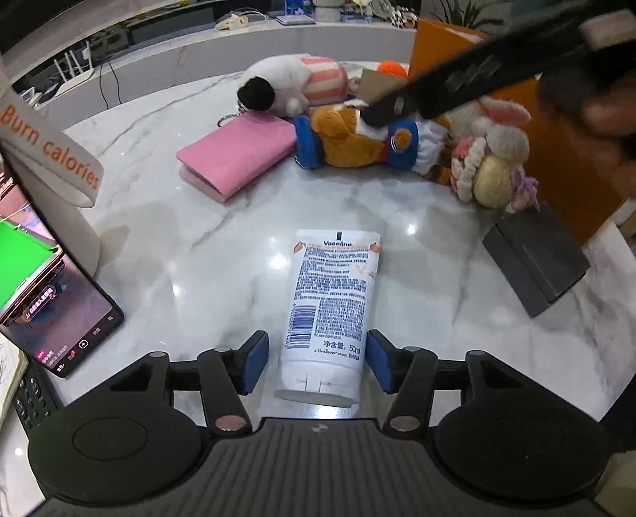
how about the marble table seen at (199, 259), is it farther than 10 in from the camera
(yes/no)
No.
How far from the dark box seen at (533, 259) is the white striped plush seen at (294, 80), in inches? Number only.
9.8
Work out how far the rabbit plush seen at (493, 159) is from the camera's viewpoint. In inches, please. Number only.
7.4
What distance is there between the marble table seen at (199, 259) and the rabbit plush seen at (493, 159), in inches? Number only.
9.0
Checking: how far is the surface at (444, 142) from the pink pouch seen at (239, 159), in inches? Number only.
6.7
What distance is the surface at (272, 106) from the camera at, in inches? Number only.
9.8
How far is it from the surface at (108, 414) over to the surface at (179, 68), in inches? Number only.
50.1
